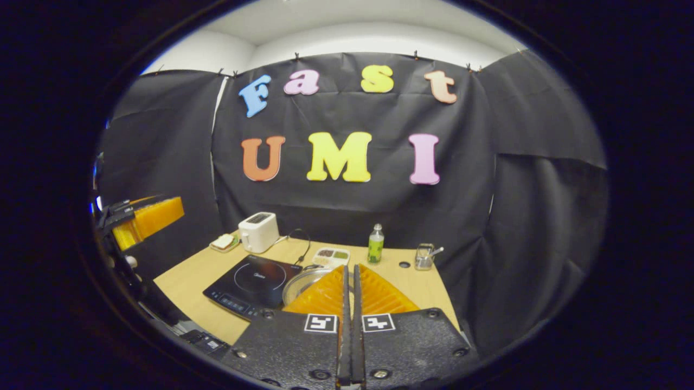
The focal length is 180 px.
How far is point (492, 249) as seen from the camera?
697 millimetres

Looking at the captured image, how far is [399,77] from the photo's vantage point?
0.790 m

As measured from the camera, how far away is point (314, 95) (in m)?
0.885

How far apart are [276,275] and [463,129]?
1.234 m

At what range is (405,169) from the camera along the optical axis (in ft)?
2.919

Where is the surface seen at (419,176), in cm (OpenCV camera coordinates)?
(38.8, -14.0, 88.0)

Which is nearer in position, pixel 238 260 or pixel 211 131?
pixel 238 260

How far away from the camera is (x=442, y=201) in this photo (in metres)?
0.873

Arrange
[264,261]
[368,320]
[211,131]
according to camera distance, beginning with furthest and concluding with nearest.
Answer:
[211,131] > [264,261] > [368,320]

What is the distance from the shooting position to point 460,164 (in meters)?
0.816

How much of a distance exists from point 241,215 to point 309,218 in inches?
19.67

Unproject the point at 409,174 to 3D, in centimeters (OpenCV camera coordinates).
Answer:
(33.0, -15.2, 89.0)

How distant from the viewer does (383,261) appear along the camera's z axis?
744 millimetres

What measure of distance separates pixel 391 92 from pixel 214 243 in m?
1.345

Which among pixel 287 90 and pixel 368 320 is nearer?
pixel 368 320

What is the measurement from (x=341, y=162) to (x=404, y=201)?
0.429 m

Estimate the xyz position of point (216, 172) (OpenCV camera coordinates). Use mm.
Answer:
(-910, -210, 923)

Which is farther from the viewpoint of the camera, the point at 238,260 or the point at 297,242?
the point at 297,242

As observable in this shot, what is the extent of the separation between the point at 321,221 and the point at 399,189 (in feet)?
1.632

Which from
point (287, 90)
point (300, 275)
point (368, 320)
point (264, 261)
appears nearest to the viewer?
point (368, 320)

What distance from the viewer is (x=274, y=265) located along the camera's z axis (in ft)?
1.914

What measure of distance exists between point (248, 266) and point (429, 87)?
1.406 meters

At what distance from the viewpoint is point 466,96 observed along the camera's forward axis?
709 mm
